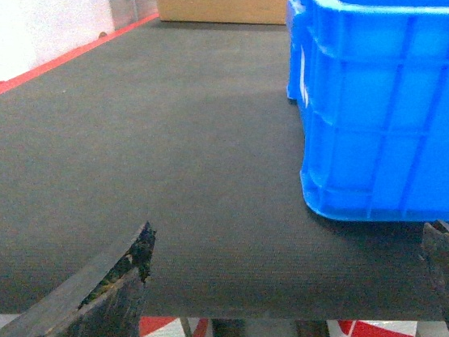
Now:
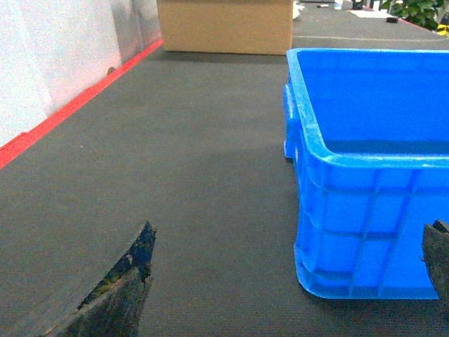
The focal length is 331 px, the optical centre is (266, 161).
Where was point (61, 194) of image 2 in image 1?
[37, 129]
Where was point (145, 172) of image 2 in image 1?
[132, 112]
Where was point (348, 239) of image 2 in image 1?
[368, 136]
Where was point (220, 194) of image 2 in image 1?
[215, 131]
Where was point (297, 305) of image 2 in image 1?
[304, 229]
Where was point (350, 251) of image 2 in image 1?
[371, 154]
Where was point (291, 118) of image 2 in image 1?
[296, 15]
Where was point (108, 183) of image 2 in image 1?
[90, 121]
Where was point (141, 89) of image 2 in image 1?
[133, 48]
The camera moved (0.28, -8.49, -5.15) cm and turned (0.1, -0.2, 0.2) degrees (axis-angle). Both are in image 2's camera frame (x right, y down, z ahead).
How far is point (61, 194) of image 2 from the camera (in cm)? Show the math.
Same point in image 1: (37, 129)
Lens distortion: small
With the camera's turn undone = (37, 129) rotated by (-0.1, 0.2, -0.2) degrees = (39, 130)
Parallax in y = 130 - 194 = -64 px
Pixels from centre = 130 - 161 = -31 px
Depth = (focal length × move down - pixels from centre × move ahead) / parallax = (331 × (-8.49) - (-31) × (-5.15)) / (-64) = (-2810.19 - 159.65) / (-64) = -2969.84 / (-64) = 46.4 cm
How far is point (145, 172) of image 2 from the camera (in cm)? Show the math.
Same point in image 1: (132, 112)
Lens distortion: small
With the camera's turn undone = (132, 112) rotated by (-0.1, 0.2, -0.2) degrees = (133, 113)
Parallax in y = 113 - 172 = -59 px
Pixels from centre = 113 - 161 = -48 px
Depth = (focal length × move down - pixels from centre × move ahead) / parallax = (331 × (-8.49) - (-48) × (-5.15)) / (-59) = (-2810.19 - 247.2) / (-59) = -3057.39 / (-59) = 51.8 cm
